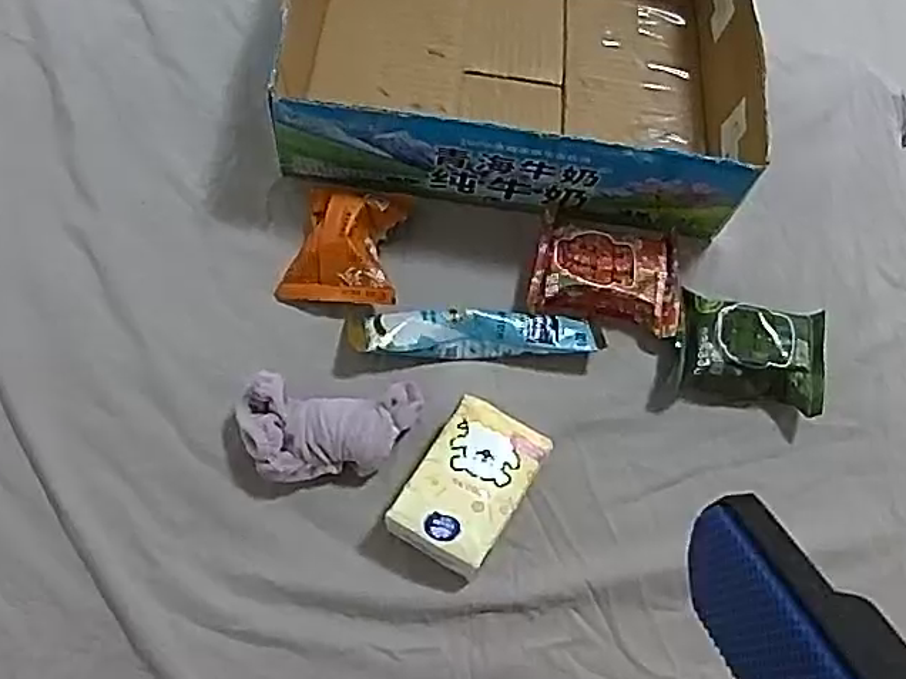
1. With the green packet seen at column 755, row 353 as the goal, is the required motion of the long blue packet seen at column 470, row 335 to the left or to the right in the image? Answer in JSON.
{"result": "right"}
2. I need the image direction: is the open cardboard box seen at column 520, row 30 up or down from the green packet seen at column 755, row 353 in this shot? Answer in JSON.
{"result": "up"}
3. The orange packet seen at column 344, row 249 stays where it is. Does the crumpled purple cloth seen at column 321, row 432 need to move up or down in the image to get there? Answer in JSON.
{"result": "up"}
4. With respect to the long blue packet seen at column 470, row 335, what is the relative position of the yellow tissue pack seen at column 466, row 488 along the camera's left/right, up/down and forward/back axes? Report lengths in millimeters. Use signs: + is right and down and forward. Answer in JSON.
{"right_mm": -14, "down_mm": 83, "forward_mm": -78}
5. For a robot that picked up the crumpled purple cloth seen at column 321, row 432, which way would it carry it to reach the long blue packet seen at column 470, row 335, left or right in the frame? Answer in JSON.
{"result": "right"}
6. Moving the red packet seen at column 606, row 276 horizontally to reach the orange packet seen at column 344, row 249: right or left? Answer in JSON.
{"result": "left"}
